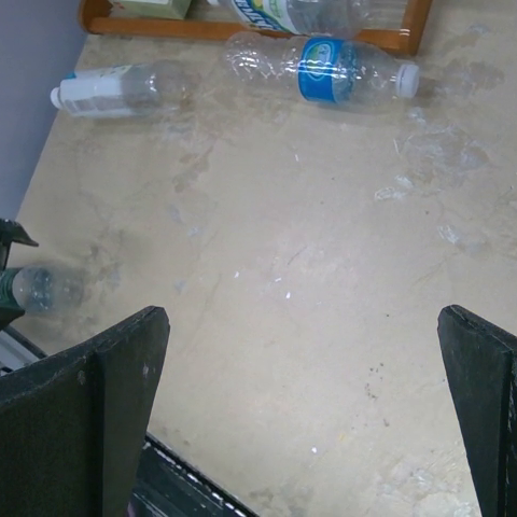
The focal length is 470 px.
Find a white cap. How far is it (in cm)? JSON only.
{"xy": [407, 75], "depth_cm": 44.9}
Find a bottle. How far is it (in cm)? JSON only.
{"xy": [131, 91], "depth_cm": 57.2}
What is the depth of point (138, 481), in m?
0.564
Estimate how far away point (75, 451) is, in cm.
9.0
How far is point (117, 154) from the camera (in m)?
0.646
